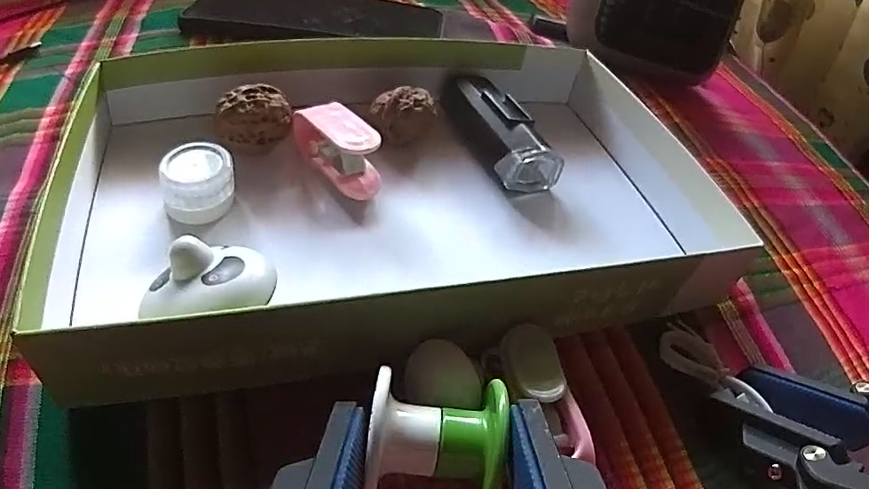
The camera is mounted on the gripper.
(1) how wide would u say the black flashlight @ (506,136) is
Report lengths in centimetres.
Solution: About 2.7 cm.
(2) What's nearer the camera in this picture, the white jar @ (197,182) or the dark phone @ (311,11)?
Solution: The nearer one is the white jar.
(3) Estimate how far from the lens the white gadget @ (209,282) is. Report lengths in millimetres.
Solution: The camera is 135 mm from the white gadget @ (209,282).
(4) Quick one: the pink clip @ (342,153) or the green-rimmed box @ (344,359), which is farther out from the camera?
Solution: The pink clip, it's more distant.
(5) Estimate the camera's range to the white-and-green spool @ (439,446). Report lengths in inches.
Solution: Roughly 4.6 in.
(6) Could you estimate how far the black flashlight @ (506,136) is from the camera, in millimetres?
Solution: About 218 mm from the camera.
